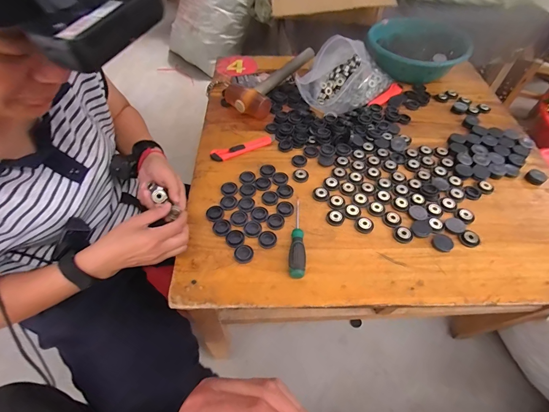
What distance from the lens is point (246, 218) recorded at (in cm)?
54.2

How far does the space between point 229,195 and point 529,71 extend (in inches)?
56.93

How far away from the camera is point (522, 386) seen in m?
0.797

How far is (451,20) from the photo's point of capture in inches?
47.21

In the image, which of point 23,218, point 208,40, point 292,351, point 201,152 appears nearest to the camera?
point 23,218

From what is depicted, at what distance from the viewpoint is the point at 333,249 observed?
512 millimetres

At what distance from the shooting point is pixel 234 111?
0.742 metres

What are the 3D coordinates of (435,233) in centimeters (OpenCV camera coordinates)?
(28.2, 4.9, 52.1)

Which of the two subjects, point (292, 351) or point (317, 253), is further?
point (292, 351)

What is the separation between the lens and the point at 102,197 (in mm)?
530

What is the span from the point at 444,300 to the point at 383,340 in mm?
498

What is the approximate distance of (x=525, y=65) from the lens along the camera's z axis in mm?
1235

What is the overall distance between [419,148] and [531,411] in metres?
0.745

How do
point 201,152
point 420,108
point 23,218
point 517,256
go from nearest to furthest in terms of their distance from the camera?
point 23,218 → point 517,256 → point 201,152 → point 420,108

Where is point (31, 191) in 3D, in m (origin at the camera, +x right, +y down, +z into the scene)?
(-0.344, -0.021, 0.421)

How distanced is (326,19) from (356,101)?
1.494 feet

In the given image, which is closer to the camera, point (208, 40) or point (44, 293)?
point (44, 293)

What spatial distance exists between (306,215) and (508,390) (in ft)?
2.563

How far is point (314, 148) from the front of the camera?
0.652 metres

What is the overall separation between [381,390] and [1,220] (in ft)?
2.909

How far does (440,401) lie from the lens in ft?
2.671

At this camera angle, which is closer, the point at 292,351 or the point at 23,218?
the point at 23,218

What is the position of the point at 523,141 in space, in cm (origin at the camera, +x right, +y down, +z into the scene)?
(55.2, -14.2, 65.7)
